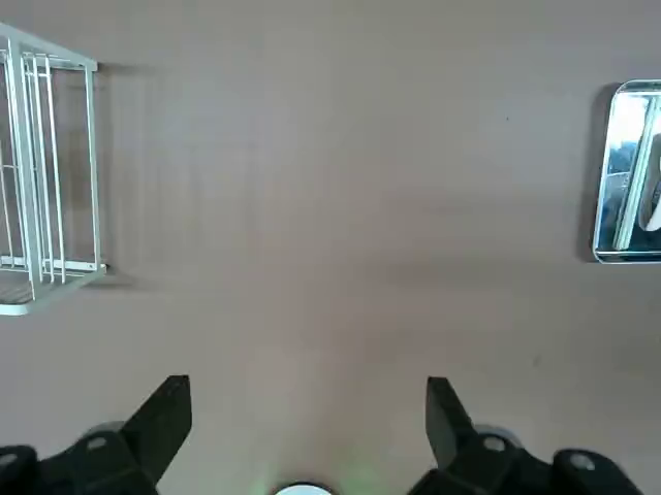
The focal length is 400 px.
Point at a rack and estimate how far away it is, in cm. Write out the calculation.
Pixel: (37, 244)
Endpoints: (53, 43), (53, 299)
Size in the image = 299 − 43 = 256 px
Physical size ≈ 31.6 cm
Depth = focal length × physical size ÷ size in the image = 400 × 31.6 ÷ 256 = 49.4 cm
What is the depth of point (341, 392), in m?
0.68
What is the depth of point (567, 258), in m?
0.63
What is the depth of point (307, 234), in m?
0.62
